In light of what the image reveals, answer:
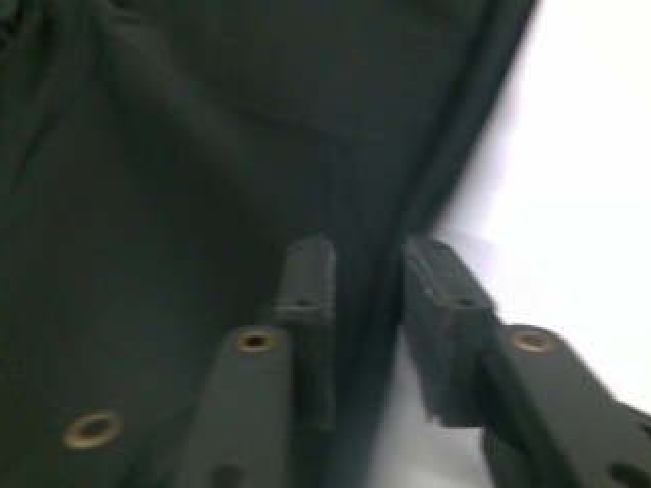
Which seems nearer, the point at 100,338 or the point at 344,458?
the point at 344,458

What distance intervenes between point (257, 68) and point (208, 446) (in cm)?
15.2

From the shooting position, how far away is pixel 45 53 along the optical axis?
0.20m

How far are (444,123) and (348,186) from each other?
0.04 m

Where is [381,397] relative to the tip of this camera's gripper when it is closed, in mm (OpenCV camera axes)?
(4, 29, -11)

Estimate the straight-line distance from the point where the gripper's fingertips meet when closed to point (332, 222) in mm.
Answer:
23

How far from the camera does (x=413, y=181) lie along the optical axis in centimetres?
13.7

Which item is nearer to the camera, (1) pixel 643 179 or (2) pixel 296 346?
(2) pixel 296 346

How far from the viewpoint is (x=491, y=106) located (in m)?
0.15

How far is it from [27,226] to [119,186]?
38 mm

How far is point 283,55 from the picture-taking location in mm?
171

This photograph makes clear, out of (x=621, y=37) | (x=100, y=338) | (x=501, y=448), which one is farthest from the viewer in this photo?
(x=621, y=37)

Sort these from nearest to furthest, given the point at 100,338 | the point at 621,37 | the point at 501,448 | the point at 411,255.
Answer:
the point at 501,448 → the point at 411,255 → the point at 100,338 → the point at 621,37

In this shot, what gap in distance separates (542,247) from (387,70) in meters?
0.08

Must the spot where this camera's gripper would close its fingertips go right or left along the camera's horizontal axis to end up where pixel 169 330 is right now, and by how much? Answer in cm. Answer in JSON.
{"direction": "left", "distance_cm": 5.4}

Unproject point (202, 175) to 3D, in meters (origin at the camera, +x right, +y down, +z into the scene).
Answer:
(-0.043, -0.024, 0.157)

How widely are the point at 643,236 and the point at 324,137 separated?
0.342ft

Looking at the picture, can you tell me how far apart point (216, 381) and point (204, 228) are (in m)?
0.09

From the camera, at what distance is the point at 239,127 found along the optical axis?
163 mm

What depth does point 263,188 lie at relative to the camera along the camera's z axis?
0.475 feet

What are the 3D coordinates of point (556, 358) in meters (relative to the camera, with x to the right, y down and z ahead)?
(0.033, 0.017, 0.063)

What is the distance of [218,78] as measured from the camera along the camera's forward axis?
0.570 feet

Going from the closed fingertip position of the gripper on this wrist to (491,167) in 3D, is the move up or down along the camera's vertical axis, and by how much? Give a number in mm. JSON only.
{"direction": "up", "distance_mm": 32}

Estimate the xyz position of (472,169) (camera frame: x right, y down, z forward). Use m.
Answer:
(0.047, -0.024, 0.140)

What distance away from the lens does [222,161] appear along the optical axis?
0.16 meters

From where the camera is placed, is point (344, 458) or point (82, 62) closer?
point (344, 458)

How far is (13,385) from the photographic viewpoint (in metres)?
0.13
